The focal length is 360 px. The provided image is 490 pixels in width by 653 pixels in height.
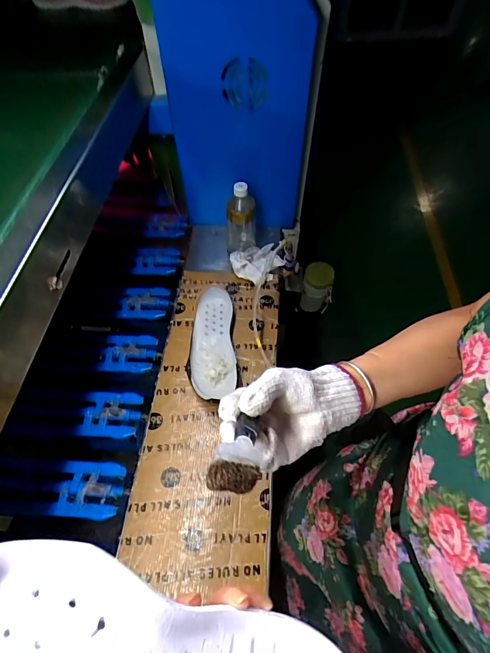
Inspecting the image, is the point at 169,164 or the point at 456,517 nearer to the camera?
the point at 456,517

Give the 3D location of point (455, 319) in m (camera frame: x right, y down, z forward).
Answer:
(0.231, -0.008, 0.398)

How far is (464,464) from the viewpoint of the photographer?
0.229 metres

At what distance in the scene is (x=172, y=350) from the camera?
2.425ft

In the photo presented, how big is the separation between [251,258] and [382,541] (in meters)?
0.597

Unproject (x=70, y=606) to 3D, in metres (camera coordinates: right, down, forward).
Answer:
(-0.094, 0.151, 0.195)

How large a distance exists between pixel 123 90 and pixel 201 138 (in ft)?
0.550

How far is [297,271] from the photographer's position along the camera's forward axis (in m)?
0.927

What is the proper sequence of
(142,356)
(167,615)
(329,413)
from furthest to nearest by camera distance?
(142,356)
(329,413)
(167,615)

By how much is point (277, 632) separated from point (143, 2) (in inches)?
32.60

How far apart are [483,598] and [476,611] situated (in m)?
0.016

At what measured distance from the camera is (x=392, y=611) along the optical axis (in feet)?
1.220

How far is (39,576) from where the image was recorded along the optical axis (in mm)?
195

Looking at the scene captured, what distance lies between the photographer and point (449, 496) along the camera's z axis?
0.788ft

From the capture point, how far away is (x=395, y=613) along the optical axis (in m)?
0.365

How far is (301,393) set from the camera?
34.3 cm

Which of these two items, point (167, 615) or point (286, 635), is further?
point (286, 635)

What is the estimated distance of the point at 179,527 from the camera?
57.3 centimetres

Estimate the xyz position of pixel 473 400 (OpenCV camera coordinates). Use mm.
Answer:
(146, 47, 232)

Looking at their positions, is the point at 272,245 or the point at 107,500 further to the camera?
the point at 272,245

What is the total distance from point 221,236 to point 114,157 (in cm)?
30.9

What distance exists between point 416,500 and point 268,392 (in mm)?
139

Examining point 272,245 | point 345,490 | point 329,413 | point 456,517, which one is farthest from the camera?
point 272,245
